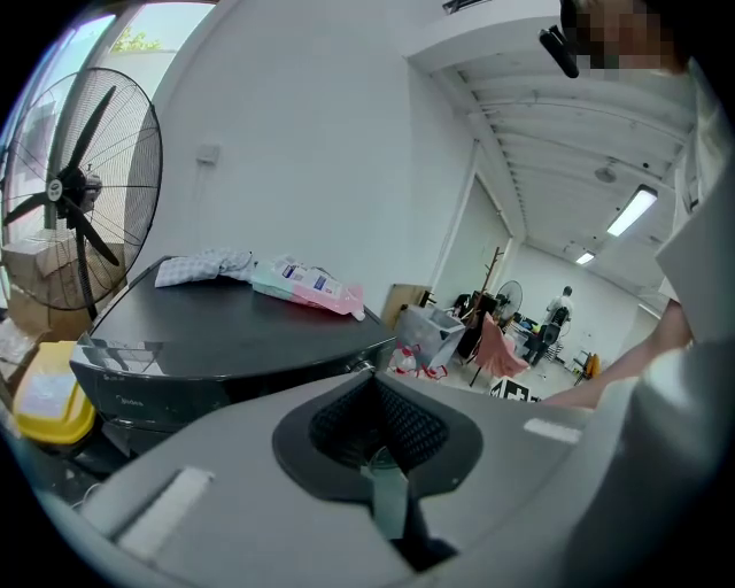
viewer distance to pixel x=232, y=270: 0.34 m
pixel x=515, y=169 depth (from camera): 1.71 m
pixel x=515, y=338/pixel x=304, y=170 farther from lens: pixel x=515, y=338
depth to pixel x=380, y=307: 1.40 m
